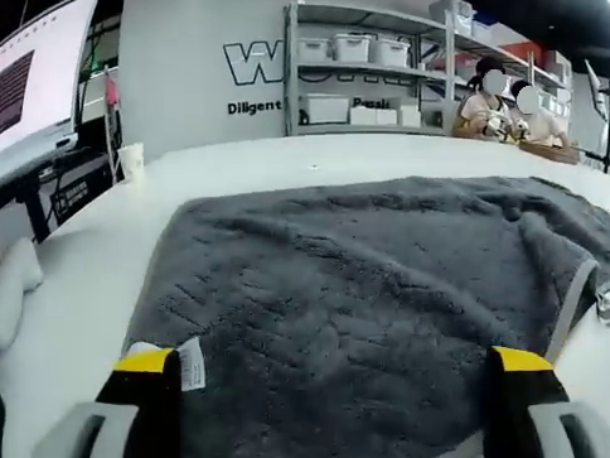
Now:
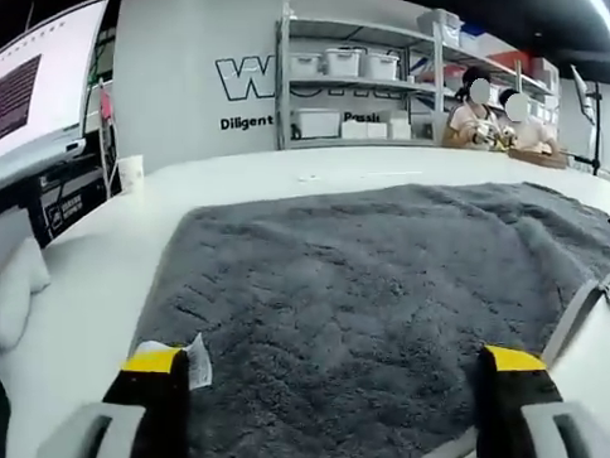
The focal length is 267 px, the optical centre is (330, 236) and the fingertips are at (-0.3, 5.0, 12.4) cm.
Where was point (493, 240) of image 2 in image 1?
[495, 239]
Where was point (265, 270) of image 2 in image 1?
[258, 268]
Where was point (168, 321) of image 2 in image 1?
[159, 322]
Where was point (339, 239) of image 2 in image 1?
[335, 235]
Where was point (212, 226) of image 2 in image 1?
[205, 220]
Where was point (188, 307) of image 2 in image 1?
[179, 309]
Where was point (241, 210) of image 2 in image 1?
[236, 202]
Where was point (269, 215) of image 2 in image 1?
[262, 208]
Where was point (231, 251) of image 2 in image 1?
[223, 247]
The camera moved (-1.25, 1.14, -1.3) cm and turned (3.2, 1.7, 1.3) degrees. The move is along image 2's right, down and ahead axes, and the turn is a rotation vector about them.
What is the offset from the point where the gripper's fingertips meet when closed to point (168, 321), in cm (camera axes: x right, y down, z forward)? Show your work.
Same point in image 1: (159, 322)
Lens distortion: too large to triangulate
Depth by eye ≈ 13.1 cm
Right of the camera ≈ -9.6 cm
Down from the camera ≈ 5.0 cm
Offset = (right, down, depth) - fingertips = (-9.6, 5.0, 13.1) - (-0.3, 5.0, 12.4) = (-9.3, 0.0, 0.7) cm
Is that point where the fingertips would close? no
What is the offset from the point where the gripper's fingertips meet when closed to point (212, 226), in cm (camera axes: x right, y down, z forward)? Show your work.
Same point in image 1: (205, 220)
Lens distortion: too large to triangulate
Depth by eye ≈ 26.1 cm
Right of the camera ≈ -12.3 cm
Down from the camera ≈ -1.0 cm
Offset = (right, down, depth) - fingertips = (-12.3, -1.0, 26.1) - (-0.3, 5.0, 12.4) = (-12.0, -6.0, 13.7) cm
Is that point where the fingertips would close? no
